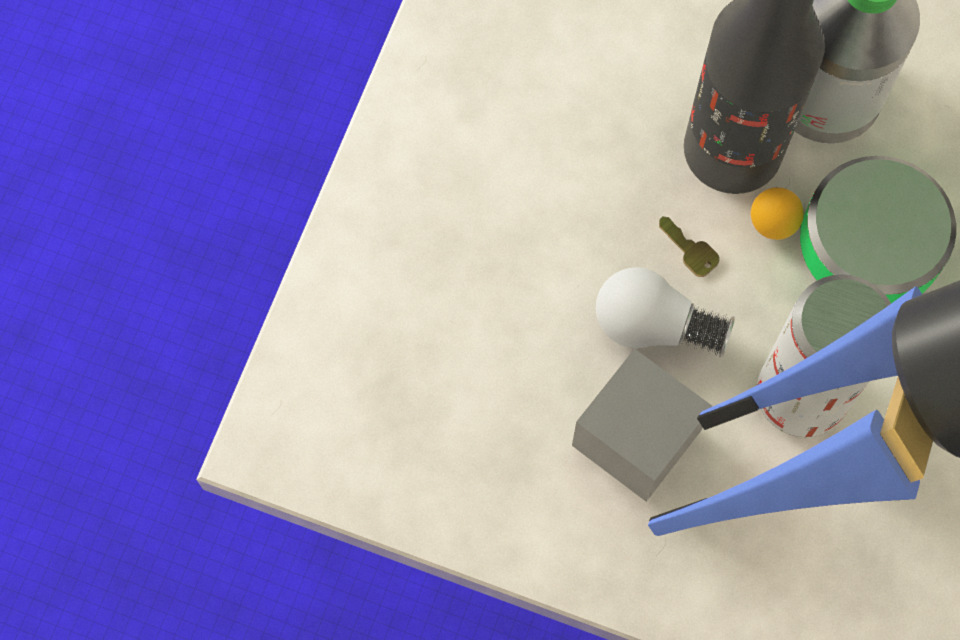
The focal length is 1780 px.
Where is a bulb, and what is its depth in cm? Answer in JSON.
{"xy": [656, 314], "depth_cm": 99.1}
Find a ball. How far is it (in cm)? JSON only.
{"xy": [777, 213], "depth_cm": 102.3}
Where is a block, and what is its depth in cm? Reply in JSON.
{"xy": [639, 424], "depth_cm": 96.0}
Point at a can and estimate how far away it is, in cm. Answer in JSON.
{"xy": [879, 225], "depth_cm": 101.4}
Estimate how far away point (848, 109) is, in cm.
102.2
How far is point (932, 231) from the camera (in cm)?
101.3
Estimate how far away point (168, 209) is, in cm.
197.4
